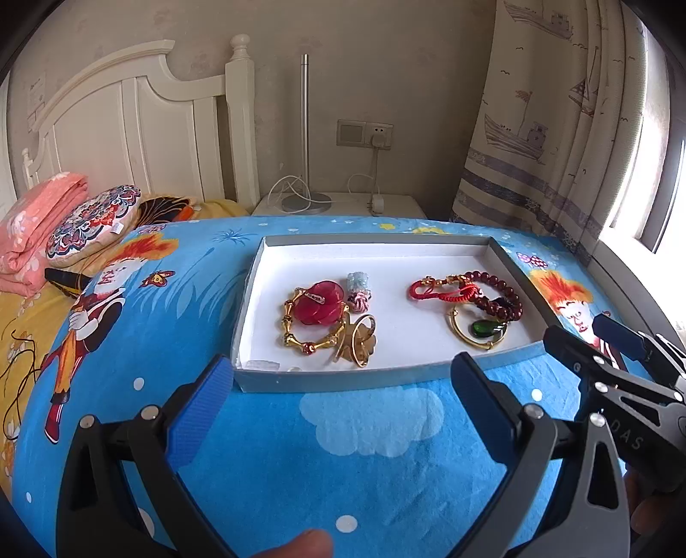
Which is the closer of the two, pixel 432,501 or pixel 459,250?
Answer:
In the comparison between pixel 432,501 and pixel 459,250, the closer to the camera is pixel 432,501.
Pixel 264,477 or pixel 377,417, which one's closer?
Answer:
In the comparison between pixel 377,417 and pixel 264,477, the closer to the camera is pixel 264,477.
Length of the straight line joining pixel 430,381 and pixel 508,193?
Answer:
A string stretched from pixel 430,381 to pixel 508,193 would measure 54.5 centimetres.
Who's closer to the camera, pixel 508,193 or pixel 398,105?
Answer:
Of pixel 508,193 and pixel 398,105, the lower depth value goes to pixel 508,193.
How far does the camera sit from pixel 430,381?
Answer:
The range from the camera to pixel 430,381 is 18.6 centimetres.
